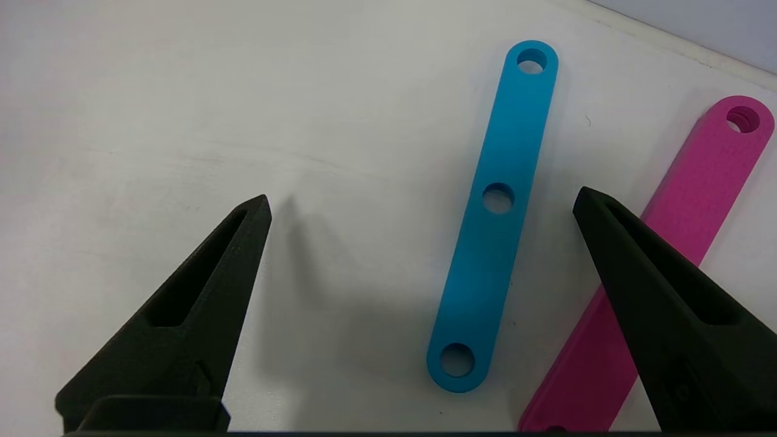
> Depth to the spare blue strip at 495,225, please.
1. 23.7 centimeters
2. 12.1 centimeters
2
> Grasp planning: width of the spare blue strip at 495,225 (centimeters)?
1.8 centimeters.
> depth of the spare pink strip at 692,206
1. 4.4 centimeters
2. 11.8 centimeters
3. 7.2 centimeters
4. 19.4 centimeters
2
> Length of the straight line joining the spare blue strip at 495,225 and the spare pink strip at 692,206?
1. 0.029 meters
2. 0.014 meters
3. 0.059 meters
3
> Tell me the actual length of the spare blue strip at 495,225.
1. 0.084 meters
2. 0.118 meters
2
